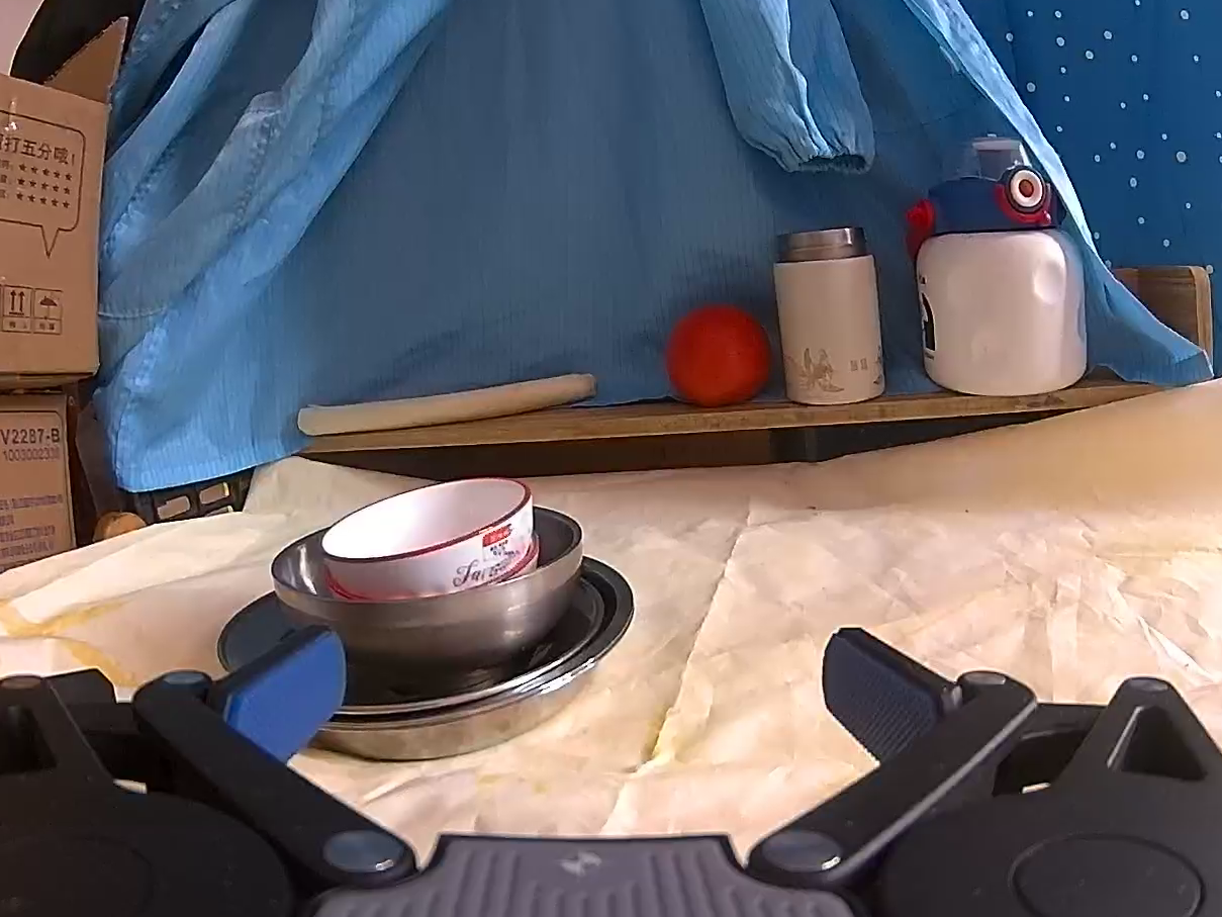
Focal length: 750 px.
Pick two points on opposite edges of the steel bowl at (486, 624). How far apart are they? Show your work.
True span ≈ 10.6 cm
Edges: (292, 611), (575, 582)
Span in pixels = √((575 - 292)² + (611 - 582)²) = 284 px
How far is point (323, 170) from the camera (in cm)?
49.1
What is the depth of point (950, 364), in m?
0.42
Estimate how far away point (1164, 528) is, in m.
0.31
